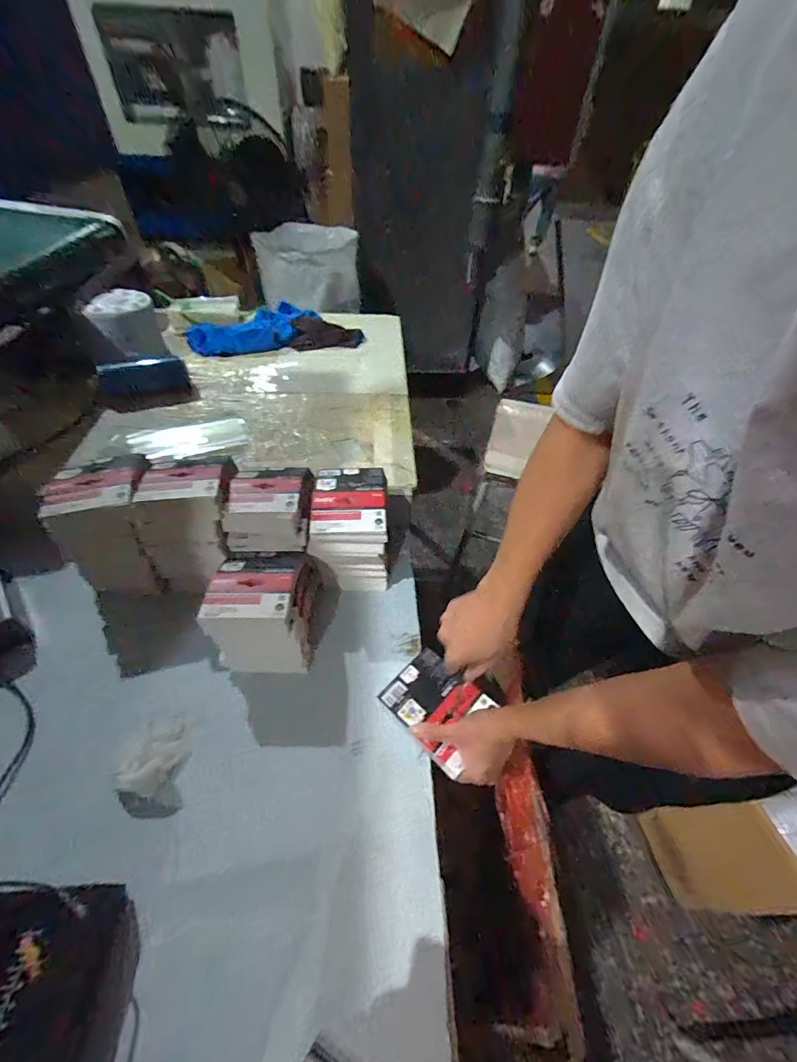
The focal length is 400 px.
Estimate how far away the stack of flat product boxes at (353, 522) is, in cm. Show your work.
Endpoints: (348, 468), (348, 591)
True size ≈ 18.9 cm
Size in pixels = 591 - 468 = 123 px
Depth = focal length × true size / size in pixels = 400 × 18.9 / 123 = 61.5 cm
